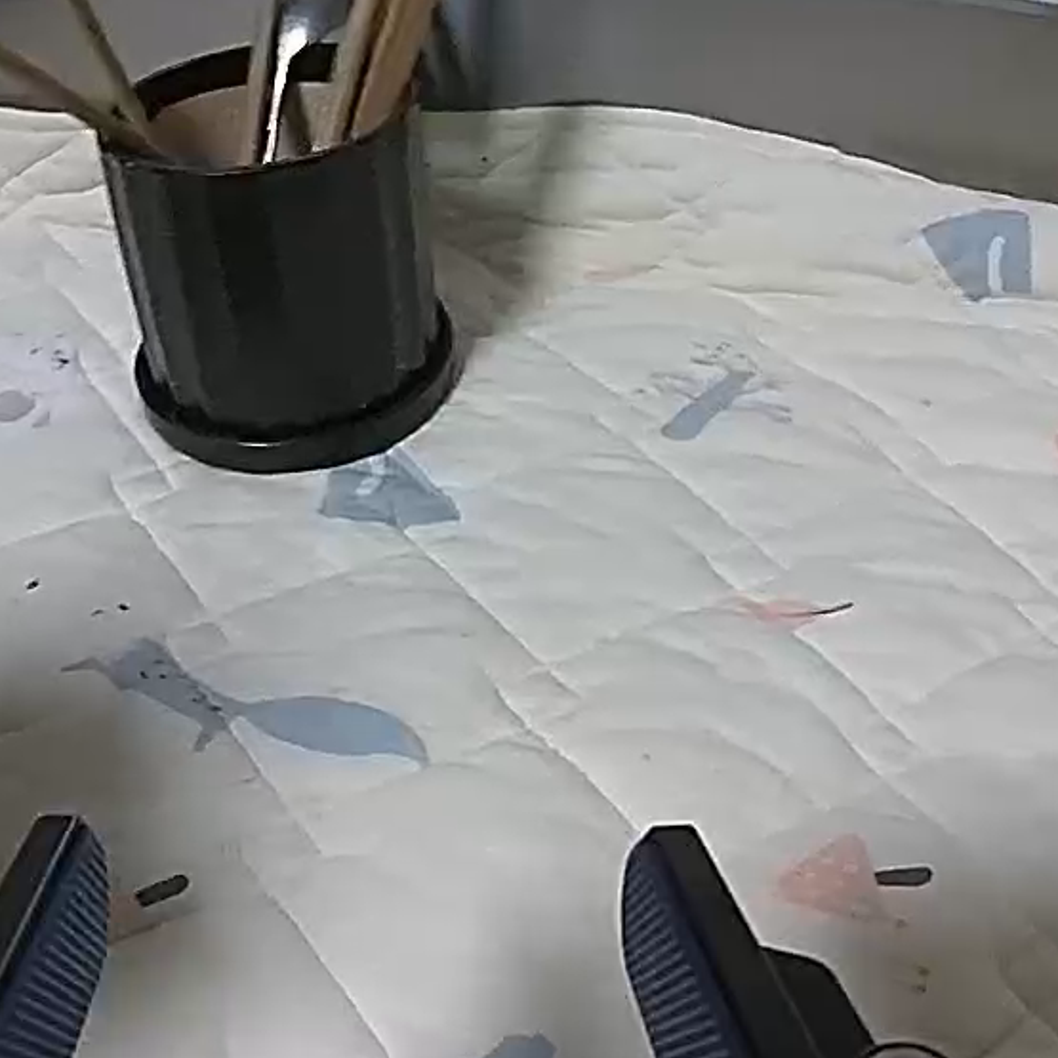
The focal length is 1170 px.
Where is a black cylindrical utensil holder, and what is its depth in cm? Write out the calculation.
Position in the image: (292, 321)
Endpoints: (138, 318), (431, 273)
Size in pixels = √((431 − 138)² + (318 − 273)²) = 296 px
Physical size ≈ 9.7 cm
Distance from the camera = focal length × physical size ÷ size in pixels = 1170 × 9.7 ÷ 296 = 38.3 cm
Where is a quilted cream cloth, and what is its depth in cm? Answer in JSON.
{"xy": [1055, 595], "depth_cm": 31.3}
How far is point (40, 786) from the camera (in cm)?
30.6
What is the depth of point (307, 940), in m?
0.267
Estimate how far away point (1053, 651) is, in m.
0.299
